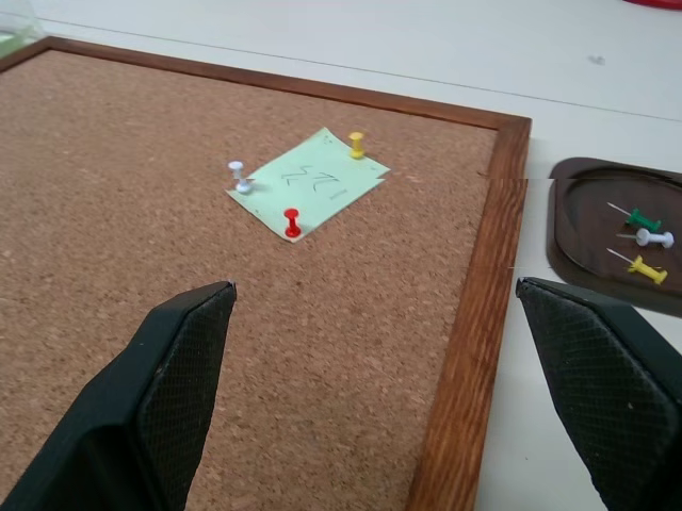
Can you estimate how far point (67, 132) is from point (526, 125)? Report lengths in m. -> 0.333 m
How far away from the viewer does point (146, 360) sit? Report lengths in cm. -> 6.5 cm
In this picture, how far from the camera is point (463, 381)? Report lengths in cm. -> 17.4 cm
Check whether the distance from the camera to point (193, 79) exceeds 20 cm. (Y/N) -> Y
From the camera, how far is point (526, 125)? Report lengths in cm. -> 30.3 cm
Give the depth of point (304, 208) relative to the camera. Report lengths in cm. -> 24.7 cm
